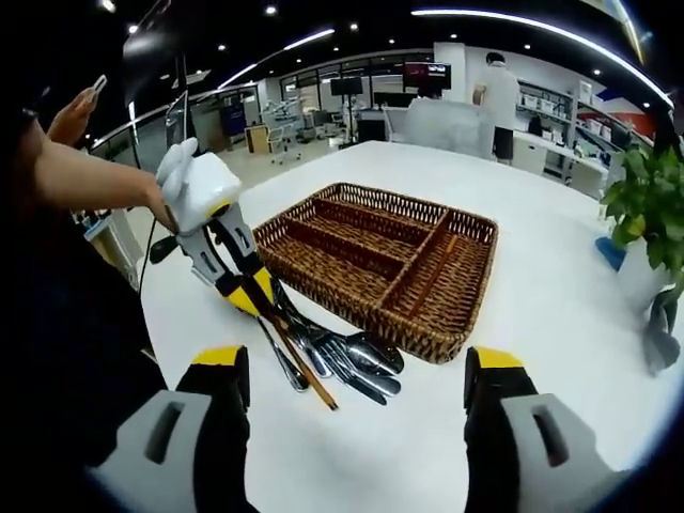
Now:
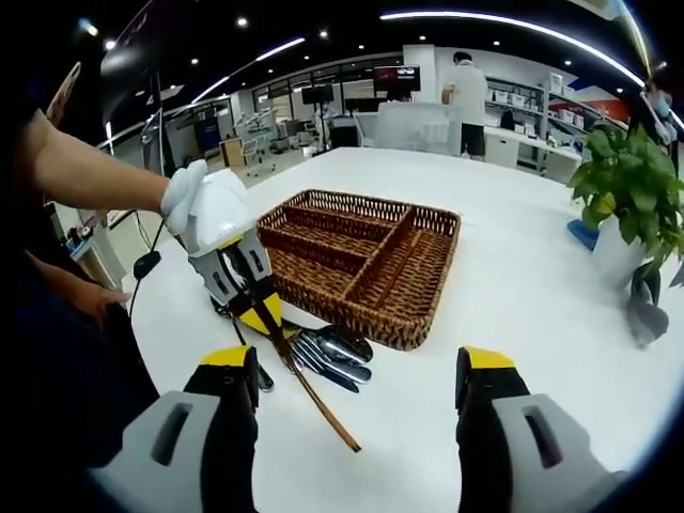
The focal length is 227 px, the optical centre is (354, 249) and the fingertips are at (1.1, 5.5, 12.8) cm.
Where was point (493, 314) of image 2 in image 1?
[524, 330]
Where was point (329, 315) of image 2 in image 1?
[360, 321]
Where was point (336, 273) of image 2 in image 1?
[368, 274]
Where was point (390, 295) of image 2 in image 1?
[425, 303]
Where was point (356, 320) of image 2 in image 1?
[390, 328]
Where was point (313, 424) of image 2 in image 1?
[334, 436]
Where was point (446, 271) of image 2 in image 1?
[485, 284]
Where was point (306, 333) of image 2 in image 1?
[333, 338]
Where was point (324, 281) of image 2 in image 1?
[355, 283]
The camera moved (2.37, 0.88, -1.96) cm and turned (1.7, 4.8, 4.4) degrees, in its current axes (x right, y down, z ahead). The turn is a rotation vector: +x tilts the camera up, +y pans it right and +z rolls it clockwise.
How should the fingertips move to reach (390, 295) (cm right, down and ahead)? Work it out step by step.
In image 1: (425, 303)
Lens distortion: too large to triangulate
Estimated depth ~ 30.1 cm
Right of the camera ~ 4.9 cm
Down from the camera ~ 6.3 cm
From the fingertips = (right, down, depth) - fingertips = (4.9, 6.3, 30.1) - (1.1, 5.5, 12.8) = (3.8, 0.8, 17.3) cm
If I closed now, would that point be between the fingertips? no
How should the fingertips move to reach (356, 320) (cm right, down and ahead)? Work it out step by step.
In image 1: (390, 328)
Lens distortion: too large to triangulate
Estimated depth ~ 24.7 cm
Right of the camera ~ 0.2 cm
Down from the camera ~ 8.0 cm
From the fingertips = (right, down, depth) - fingertips = (0.2, 8.0, 24.7) - (1.1, 5.5, 12.8) = (-0.9, 2.5, 11.9) cm
If I closed now, would that point be between the fingertips? no
